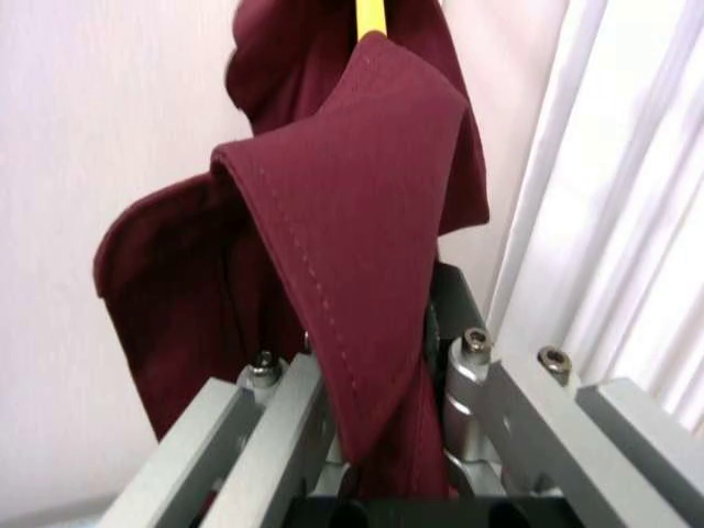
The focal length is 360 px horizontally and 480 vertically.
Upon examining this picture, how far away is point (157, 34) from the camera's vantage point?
14.93 inches

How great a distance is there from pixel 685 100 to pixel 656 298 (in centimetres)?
15.6

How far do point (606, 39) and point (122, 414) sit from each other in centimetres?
76.3

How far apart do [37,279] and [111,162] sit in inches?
5.76

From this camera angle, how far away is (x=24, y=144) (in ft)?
1.242

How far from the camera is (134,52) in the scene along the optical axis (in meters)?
0.380

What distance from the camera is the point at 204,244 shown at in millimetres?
107

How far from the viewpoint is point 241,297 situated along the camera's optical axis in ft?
0.391

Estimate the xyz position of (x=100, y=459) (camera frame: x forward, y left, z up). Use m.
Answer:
(0.557, 0.388, -0.228)

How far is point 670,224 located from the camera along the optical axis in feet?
1.237

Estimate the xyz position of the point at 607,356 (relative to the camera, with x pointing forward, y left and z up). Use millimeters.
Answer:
(441, -324, -85)

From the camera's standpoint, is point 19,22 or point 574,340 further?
point 574,340

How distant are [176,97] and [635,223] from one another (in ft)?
1.763

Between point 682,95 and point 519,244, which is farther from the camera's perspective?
point 519,244

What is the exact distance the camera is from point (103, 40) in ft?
1.213

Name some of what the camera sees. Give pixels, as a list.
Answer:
- yellow hanger (371, 14)
- red collar (363, 220)

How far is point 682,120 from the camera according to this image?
1.195ft
